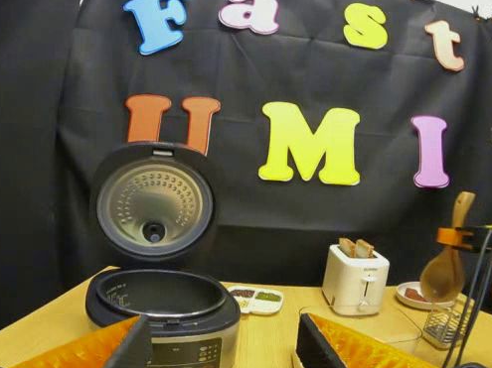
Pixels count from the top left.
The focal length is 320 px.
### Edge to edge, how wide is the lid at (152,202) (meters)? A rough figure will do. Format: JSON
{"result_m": 0.21}

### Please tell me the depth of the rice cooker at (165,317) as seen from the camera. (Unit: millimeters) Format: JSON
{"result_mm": 368}

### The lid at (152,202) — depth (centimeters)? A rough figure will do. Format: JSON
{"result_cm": 54}

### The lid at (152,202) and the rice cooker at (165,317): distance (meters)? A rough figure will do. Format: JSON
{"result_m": 0.24}

